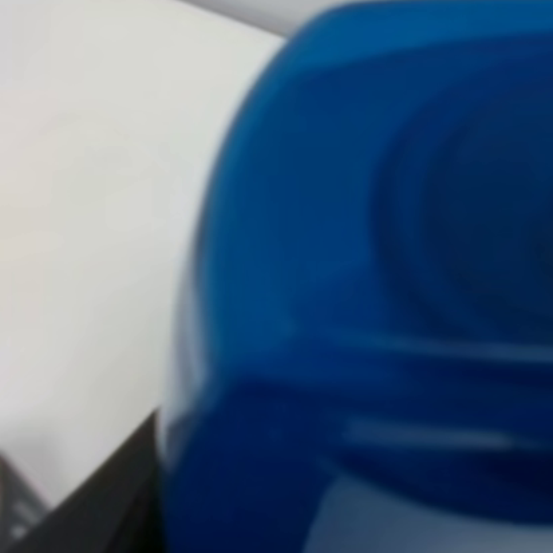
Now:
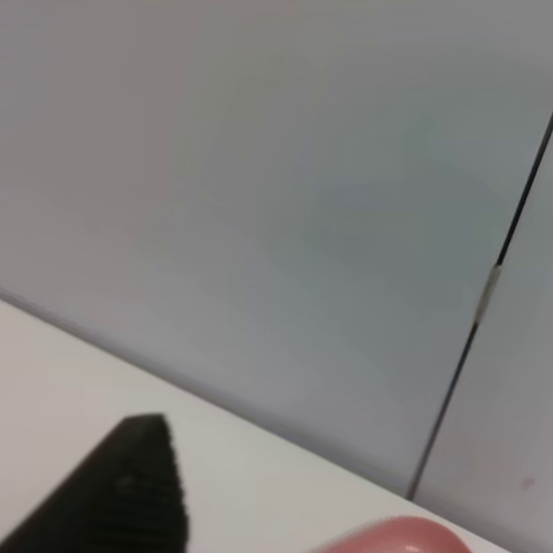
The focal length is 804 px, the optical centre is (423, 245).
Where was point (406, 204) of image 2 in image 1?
out of view
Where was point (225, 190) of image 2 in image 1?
out of view
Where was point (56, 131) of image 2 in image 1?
out of view
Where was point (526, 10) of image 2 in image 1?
out of view
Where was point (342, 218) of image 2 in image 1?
out of view
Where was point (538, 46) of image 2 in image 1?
out of view
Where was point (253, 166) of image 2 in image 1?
out of view
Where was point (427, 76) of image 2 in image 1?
out of view
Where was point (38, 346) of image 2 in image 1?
out of view
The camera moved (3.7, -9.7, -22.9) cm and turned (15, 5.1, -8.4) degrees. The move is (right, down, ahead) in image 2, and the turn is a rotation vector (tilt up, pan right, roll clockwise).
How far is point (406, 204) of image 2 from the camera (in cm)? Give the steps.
In image 1: out of view, so can't triangulate
Estimated depth ≈ 48.3 cm
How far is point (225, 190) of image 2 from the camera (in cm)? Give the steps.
In image 1: out of view, so can't triangulate
Estimated depth ≈ 52.8 cm
